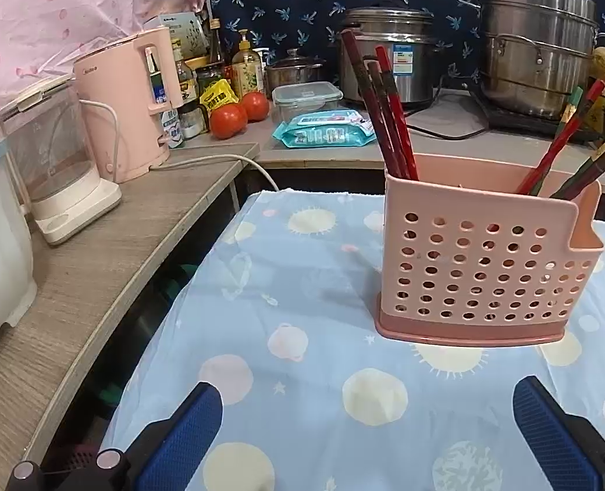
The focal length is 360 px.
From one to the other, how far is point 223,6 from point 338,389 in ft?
3.963

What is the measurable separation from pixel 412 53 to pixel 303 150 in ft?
1.220

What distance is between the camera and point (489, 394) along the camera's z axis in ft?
0.755

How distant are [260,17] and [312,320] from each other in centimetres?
107.5

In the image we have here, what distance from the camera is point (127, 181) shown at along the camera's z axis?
0.566 m

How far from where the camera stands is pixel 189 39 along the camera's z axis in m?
0.950

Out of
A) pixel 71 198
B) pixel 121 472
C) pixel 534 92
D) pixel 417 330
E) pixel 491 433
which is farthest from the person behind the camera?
pixel 534 92

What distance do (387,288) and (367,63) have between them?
6.65 inches

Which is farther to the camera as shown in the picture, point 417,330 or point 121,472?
point 417,330

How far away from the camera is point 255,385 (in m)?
0.267

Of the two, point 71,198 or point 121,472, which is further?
point 71,198

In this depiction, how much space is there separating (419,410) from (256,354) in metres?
0.141

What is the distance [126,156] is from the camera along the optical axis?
0.546 metres

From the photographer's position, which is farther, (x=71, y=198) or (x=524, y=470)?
(x=71, y=198)

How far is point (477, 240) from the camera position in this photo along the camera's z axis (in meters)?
0.222

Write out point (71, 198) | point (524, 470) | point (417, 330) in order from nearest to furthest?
1. point (524, 470)
2. point (417, 330)
3. point (71, 198)

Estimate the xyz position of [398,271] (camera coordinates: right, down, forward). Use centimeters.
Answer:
(7.1, 1.9, 25.9)

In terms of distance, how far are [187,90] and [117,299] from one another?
679mm

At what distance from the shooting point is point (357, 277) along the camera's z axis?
1.174 ft

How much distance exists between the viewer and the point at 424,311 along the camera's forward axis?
273 mm

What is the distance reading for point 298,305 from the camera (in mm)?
332

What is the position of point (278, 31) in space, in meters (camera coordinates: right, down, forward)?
(-0.107, -0.699, 1.023)

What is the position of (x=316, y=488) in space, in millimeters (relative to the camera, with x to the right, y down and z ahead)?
(3, 159, 196)
